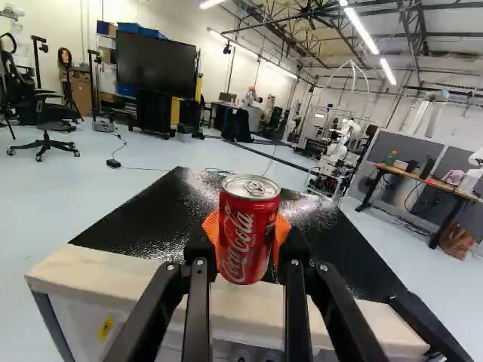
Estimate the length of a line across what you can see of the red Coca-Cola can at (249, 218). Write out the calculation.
Real size ≈ 12.2 cm
Edge pixels: (246, 283), (251, 175)
Apparent size = √((251 - 246)² + (283 - 175)²) = 108 px
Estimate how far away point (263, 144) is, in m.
6.223
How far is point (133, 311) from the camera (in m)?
0.094
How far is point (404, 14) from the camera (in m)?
3.835
